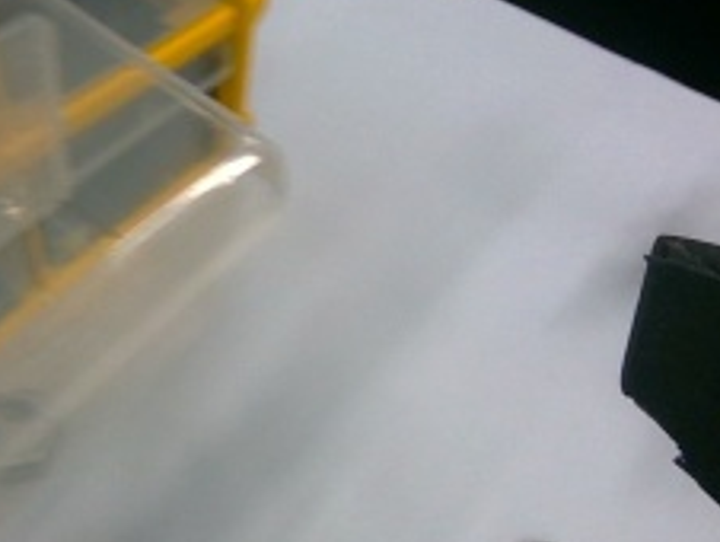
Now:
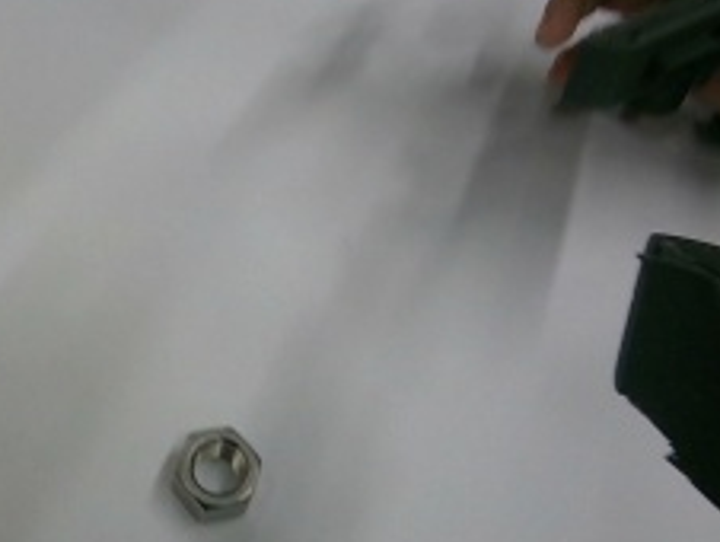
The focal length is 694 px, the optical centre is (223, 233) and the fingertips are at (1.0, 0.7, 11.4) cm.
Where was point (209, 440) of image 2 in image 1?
out of view
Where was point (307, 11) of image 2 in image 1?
[625, 212]
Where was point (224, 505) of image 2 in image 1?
out of view
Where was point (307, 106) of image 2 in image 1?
[618, 302]
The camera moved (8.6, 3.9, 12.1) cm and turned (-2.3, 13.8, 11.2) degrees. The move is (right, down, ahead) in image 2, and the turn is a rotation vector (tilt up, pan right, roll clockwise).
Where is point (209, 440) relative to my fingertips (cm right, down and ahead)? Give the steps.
Match in image 1: out of view, so can't triangulate
Depth ≈ 18.3 cm
Right of the camera = (x − centre x) × depth ÷ focal length = (209 − 223) × 18.3 ÷ 694 = -0.4 cm
Down from the camera = (y − centre y) × depth ÷ focal length = (440 − 233) × 18.3 ÷ 694 = 5.5 cm
Offset = (right, down, depth) − fingertips = (-0.4, 5.5, 18.3) − (1.0, 0.7, 11.4) = (-1.4, 4.8, 6.9) cm
Between the fingers? no
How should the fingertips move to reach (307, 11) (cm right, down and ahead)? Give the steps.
Match in image 1: (625, 212)
Lens distortion: small
Corrected for the turn = (625, 212) rotated by (2.3, -13.8, -11.2) degrees = (415, 132)
Parallax in y = 132 − 11 = 121 px
Pixels from centre = 132 − 233 = -101 px
Depth = (focal length × move down − pixels from centre × move ahead) ÷ parallax = (694 × 3.9 − (-101) × 12.1) ÷ 121 = (2706.6 − (-1222.1)) ÷ 121 = 3928.7 ÷ 121 = 32.5 cm
Right of the camera = (x − centre x) × depth ÷ focal length = (307 − 223) × 32.5 ÷ 694 = 3.9 cm
Down from the camera = (y − centre y) × depth ÷ focal length = (11 − 233) × 32.5 ÷ 694 = -10.4 cm
Offset = (right, down, depth) − fingertips = (3.9, -10.4, 32.5) − (1.0, 0.7, 11.4) = (2.9, -11.1, 21.1) cm
Between the fingers? no
